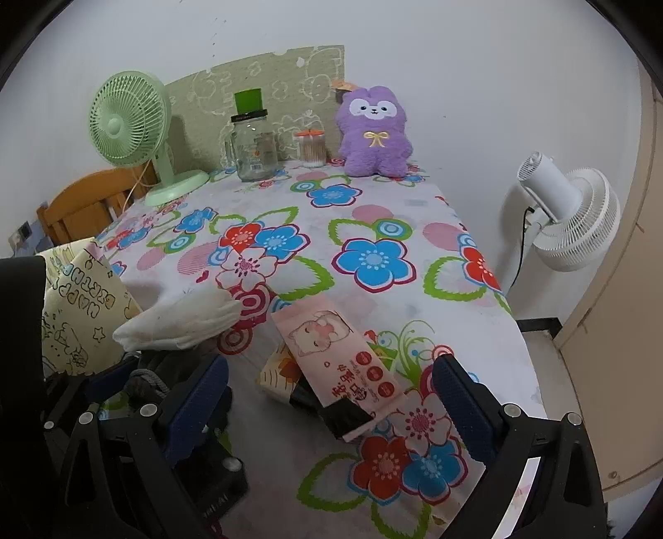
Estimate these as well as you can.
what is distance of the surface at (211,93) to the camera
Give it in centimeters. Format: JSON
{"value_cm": 43.8}
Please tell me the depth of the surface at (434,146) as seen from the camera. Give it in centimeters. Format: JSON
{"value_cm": 50.4}
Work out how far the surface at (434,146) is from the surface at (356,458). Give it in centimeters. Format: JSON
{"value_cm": 61.8}
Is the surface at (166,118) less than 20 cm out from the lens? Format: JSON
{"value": false}
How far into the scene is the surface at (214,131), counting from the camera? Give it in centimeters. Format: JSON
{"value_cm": 50.8}
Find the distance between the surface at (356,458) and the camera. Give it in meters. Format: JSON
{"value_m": 0.118}
